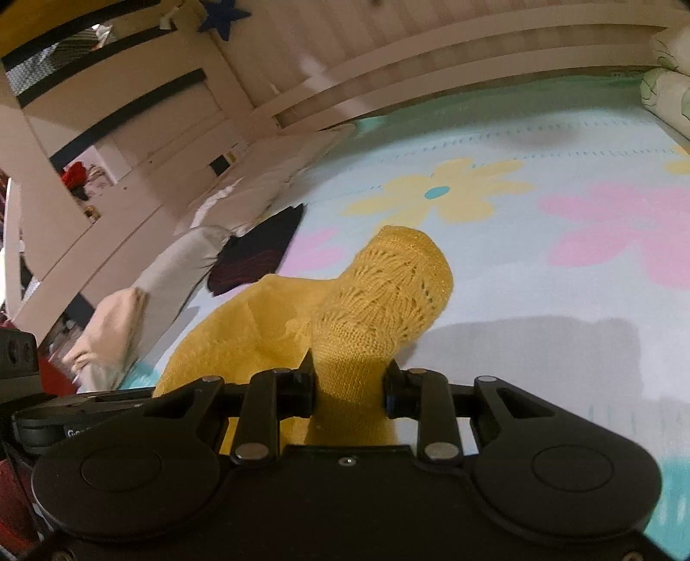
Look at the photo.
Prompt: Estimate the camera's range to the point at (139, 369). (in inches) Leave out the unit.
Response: 21.9

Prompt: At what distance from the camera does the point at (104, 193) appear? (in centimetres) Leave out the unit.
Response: 74.6

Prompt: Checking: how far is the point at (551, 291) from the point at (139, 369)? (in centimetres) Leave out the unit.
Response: 73.1

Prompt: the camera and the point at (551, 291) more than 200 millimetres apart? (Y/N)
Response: Y

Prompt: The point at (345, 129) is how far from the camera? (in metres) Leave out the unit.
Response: 1.070

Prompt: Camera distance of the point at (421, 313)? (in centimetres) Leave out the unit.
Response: 12.9

